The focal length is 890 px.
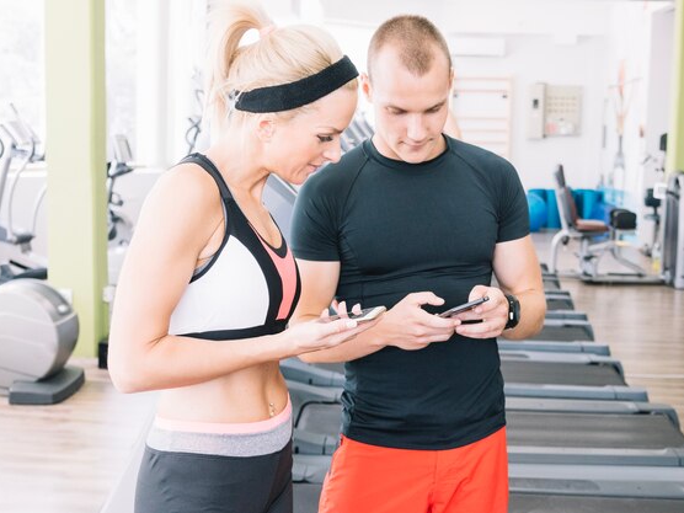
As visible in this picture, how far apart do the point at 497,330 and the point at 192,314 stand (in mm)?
637

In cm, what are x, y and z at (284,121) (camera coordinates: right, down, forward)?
(-8, -20, 132)

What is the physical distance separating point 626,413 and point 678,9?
6.18 meters

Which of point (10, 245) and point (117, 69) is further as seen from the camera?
point (117, 69)

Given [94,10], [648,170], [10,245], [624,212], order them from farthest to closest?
[648,170]
[624,212]
[10,245]
[94,10]

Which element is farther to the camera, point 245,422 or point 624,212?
point 624,212

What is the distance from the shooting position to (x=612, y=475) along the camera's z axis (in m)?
3.00

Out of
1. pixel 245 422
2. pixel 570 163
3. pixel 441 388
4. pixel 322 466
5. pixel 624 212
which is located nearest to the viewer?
pixel 245 422

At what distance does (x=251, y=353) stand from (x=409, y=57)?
0.69 meters

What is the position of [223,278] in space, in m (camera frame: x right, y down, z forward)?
(-0.16, 0.03, 1.22)

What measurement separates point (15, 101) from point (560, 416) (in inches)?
229

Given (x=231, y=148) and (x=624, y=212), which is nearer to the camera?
(x=231, y=148)

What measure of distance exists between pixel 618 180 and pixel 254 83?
451 inches

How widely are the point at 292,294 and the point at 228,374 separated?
0.50ft

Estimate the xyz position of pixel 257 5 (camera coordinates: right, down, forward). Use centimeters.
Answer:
(-14, -41, 146)

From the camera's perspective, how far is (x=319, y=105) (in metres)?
1.33

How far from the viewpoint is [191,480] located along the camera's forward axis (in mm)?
1253

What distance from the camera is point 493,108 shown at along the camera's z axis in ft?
43.7

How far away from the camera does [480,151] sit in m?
1.74

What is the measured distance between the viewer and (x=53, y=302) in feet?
15.1

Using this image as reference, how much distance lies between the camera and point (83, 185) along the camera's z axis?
5155 millimetres

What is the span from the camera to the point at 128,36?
9.02m

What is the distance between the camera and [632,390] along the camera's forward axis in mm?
3979
